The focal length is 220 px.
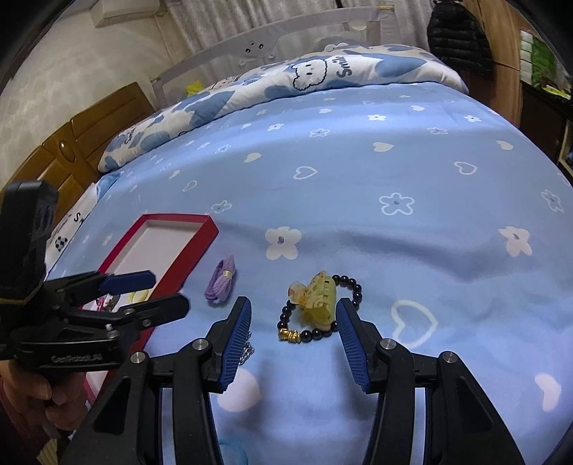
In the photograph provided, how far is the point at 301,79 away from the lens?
27.23 inches

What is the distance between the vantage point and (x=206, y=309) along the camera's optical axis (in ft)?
0.670

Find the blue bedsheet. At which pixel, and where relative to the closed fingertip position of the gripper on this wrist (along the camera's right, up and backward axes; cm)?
(358,179), offset (9.0, 12.5, -14.6)

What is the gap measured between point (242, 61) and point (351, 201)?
1.529m

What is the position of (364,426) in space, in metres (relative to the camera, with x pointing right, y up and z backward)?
(0.046, -0.113, -0.097)

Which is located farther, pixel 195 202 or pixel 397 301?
pixel 195 202

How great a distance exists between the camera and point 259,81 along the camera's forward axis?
2.422 ft

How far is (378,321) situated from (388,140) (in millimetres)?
315

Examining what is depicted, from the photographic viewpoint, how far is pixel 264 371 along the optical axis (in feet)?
0.482

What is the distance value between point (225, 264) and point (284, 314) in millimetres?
82

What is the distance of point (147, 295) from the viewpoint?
0.783 feet

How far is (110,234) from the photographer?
0.428 m

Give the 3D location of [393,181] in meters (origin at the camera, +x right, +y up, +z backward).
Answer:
(0.132, 0.083, -0.254)

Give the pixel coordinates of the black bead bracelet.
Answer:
(353,286)

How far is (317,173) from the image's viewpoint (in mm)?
311

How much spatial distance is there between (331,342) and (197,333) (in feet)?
0.413

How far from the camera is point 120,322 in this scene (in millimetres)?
90

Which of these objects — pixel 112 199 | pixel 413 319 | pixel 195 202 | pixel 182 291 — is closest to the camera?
pixel 413 319

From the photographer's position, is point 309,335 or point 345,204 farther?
point 345,204
